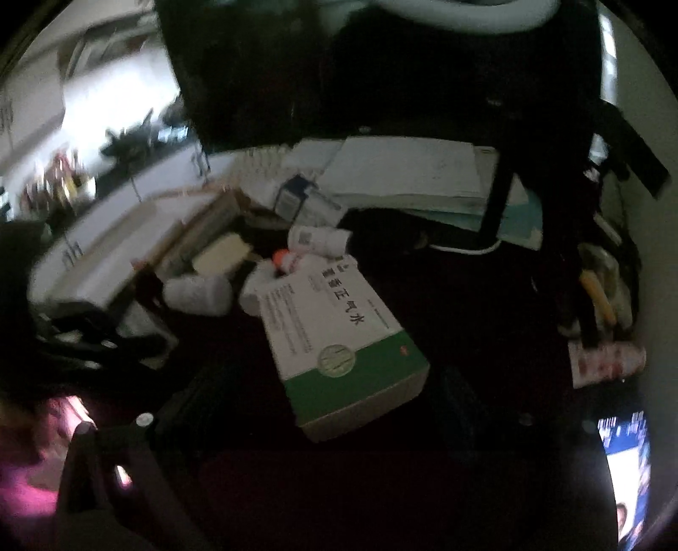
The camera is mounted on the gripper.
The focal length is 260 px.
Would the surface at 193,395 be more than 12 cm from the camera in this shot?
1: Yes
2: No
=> 2
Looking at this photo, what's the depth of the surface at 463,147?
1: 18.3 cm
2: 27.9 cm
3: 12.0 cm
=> 2
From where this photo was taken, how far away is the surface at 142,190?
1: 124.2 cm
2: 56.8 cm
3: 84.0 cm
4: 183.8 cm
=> 3
